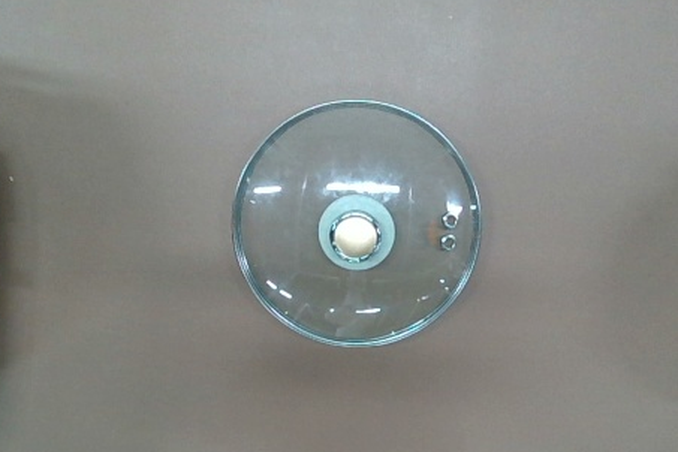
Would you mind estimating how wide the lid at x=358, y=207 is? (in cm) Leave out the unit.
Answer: 23.7
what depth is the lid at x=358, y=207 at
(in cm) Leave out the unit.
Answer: 52.4
